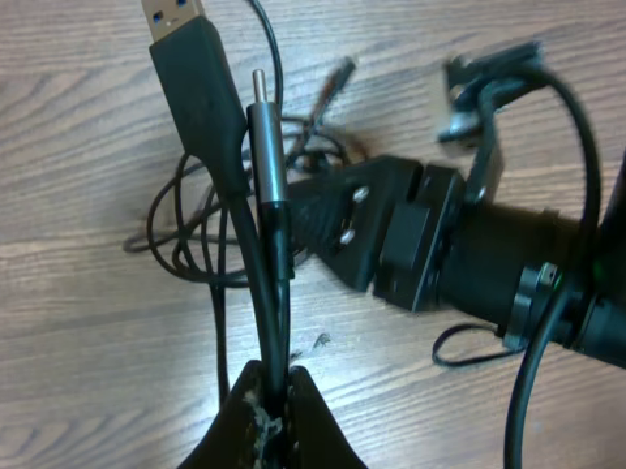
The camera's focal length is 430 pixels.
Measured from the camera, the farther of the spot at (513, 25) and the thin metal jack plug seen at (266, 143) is the spot at (513, 25).
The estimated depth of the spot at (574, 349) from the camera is 17.7 centimeters.
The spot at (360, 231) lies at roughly 19.8 centimeters from the camera.
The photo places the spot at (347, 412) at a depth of 39.8 centimeters.
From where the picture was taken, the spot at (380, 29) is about 34.5 centimeters away.
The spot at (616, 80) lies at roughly 39.3 centimeters from the camera.
